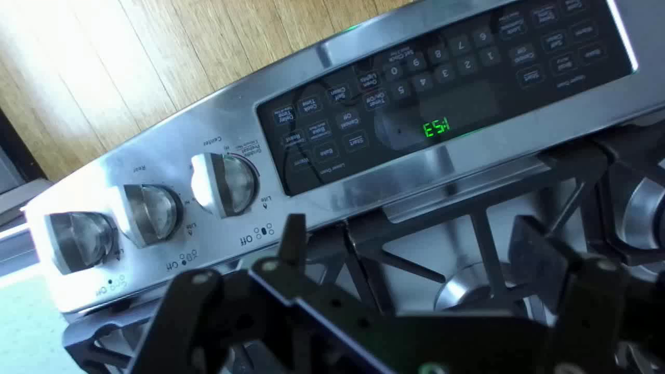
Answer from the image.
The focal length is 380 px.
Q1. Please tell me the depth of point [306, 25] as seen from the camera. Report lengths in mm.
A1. approximately 1188 millimeters

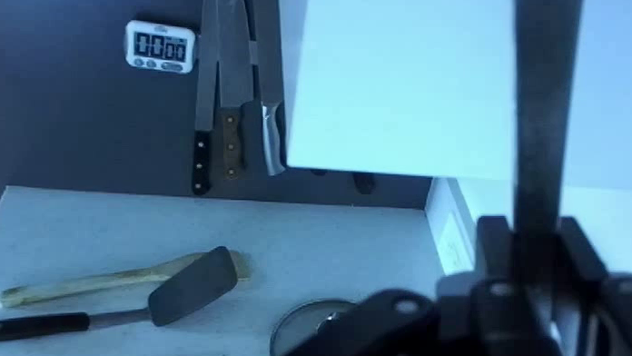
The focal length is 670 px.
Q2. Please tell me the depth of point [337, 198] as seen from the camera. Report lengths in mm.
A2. approximately 1089 millimeters

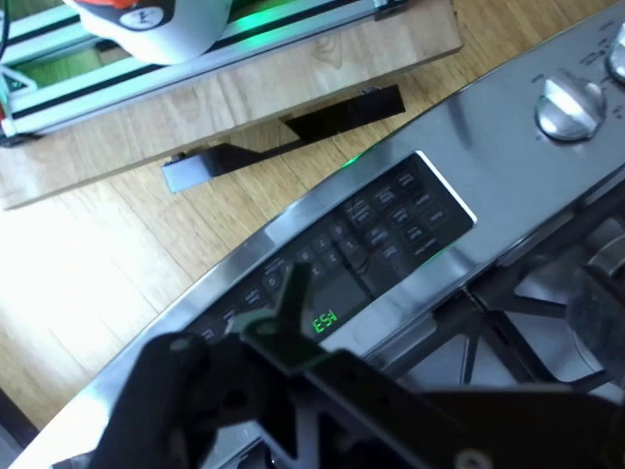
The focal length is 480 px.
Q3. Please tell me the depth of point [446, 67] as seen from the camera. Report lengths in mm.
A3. approximately 1307 millimeters

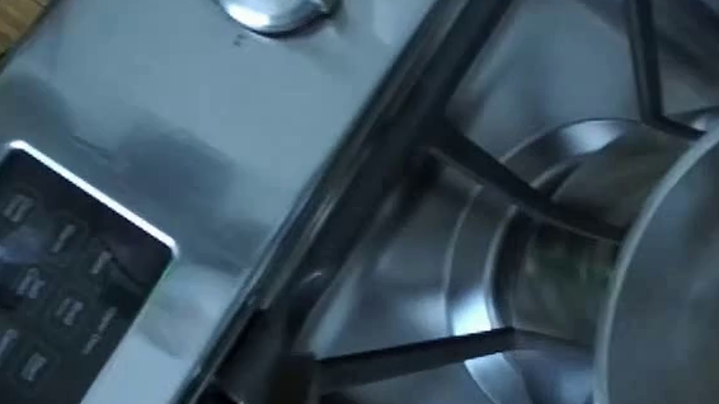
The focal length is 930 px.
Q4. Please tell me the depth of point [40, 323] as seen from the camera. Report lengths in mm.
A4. approximately 383 millimeters

